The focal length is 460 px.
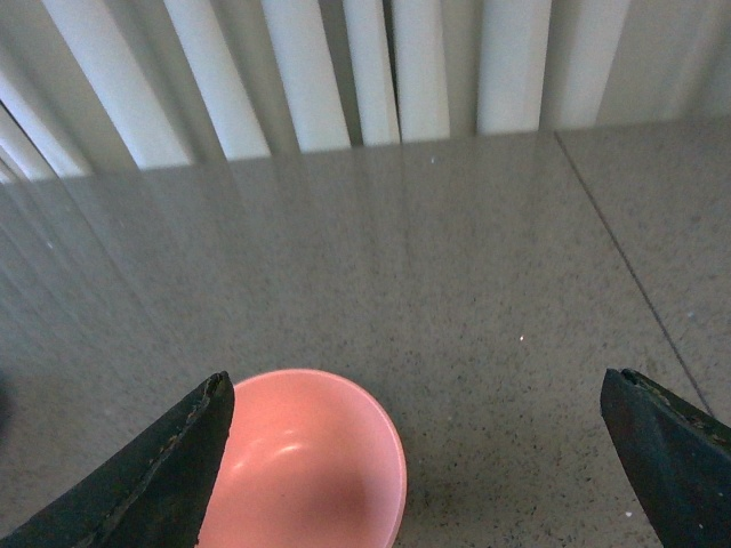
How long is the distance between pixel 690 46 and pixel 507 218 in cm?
30.9

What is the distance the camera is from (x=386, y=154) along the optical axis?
57.1 centimetres

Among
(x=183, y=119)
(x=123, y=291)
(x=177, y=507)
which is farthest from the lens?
(x=183, y=119)

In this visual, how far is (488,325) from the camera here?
357 mm

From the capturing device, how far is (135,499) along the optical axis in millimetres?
65

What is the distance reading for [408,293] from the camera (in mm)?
396

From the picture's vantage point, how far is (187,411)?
0.276 feet

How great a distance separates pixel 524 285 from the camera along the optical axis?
383mm

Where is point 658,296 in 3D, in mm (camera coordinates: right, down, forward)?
(230, 13, 355)

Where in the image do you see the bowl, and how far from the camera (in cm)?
(344, 457), 29.2 cm

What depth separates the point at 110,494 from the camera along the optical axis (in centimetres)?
6.4

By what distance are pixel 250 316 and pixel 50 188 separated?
1.456ft

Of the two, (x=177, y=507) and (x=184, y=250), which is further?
(x=184, y=250)

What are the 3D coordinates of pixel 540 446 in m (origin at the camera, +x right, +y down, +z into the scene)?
(0.109, 0.105, 0.282)

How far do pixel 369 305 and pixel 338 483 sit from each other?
153 millimetres

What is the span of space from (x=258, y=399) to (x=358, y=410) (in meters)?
0.066

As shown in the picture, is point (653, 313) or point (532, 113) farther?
point (532, 113)

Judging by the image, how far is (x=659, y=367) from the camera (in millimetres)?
310
